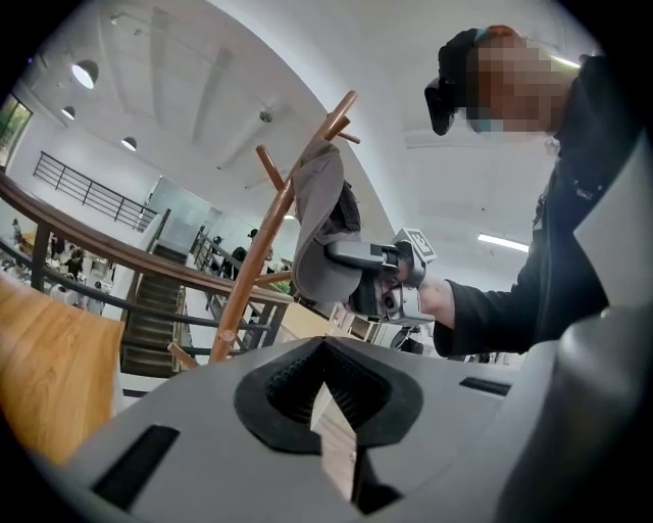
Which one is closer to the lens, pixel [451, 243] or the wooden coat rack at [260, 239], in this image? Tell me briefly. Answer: Looks like the wooden coat rack at [260, 239].
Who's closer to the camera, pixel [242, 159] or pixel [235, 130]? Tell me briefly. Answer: Pretty sure it's pixel [235, 130].
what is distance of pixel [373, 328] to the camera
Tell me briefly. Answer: It's 3.6 m away.
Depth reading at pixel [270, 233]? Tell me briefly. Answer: It's 0.2 m away.
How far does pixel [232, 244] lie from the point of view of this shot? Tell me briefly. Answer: 5.2 m or so.
